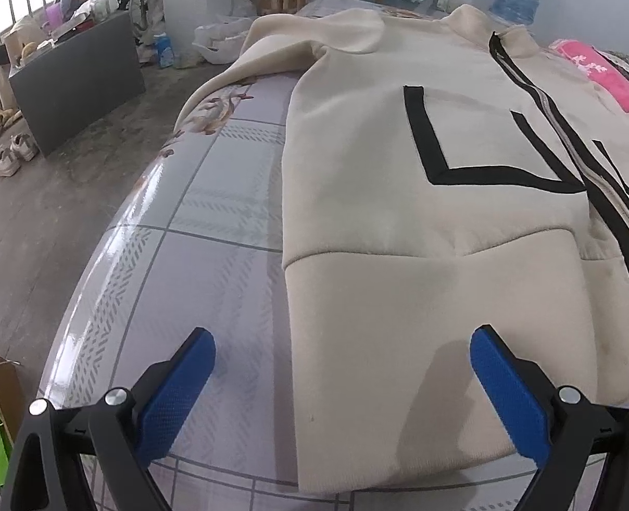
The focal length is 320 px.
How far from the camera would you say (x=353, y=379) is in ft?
0.339

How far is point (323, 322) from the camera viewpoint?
0.370 feet

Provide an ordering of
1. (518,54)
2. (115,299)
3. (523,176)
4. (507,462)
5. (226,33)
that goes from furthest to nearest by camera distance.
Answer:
(226,33), (518,54), (523,176), (115,299), (507,462)

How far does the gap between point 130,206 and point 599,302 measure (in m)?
0.261

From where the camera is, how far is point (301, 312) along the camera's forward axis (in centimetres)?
11.6

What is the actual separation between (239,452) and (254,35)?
40.6cm

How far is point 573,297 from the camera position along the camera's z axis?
0.098 m

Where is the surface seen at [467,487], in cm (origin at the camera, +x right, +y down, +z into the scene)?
(5.6, 9.1, 8.9)

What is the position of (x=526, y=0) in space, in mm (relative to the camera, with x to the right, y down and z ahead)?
(1119, -1392, 1025)

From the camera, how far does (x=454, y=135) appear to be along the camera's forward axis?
19.3 centimetres

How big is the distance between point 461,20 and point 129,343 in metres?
0.543

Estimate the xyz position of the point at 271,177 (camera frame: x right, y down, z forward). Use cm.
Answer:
(-2.4, -4.2, 17.0)

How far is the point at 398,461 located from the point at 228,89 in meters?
0.267

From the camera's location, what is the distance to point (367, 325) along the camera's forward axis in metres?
0.114

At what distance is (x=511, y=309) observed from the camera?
11.2 centimetres

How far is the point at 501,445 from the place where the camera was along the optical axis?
0.288 ft

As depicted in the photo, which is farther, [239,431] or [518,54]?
[518,54]

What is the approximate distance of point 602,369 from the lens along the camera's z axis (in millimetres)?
99

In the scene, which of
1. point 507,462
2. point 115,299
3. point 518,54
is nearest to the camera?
point 507,462

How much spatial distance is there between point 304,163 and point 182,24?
1690 millimetres

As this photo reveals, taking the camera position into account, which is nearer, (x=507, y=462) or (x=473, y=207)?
(x=507, y=462)

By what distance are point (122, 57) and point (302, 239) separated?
4.499 feet

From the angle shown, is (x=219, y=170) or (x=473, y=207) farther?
(x=219, y=170)
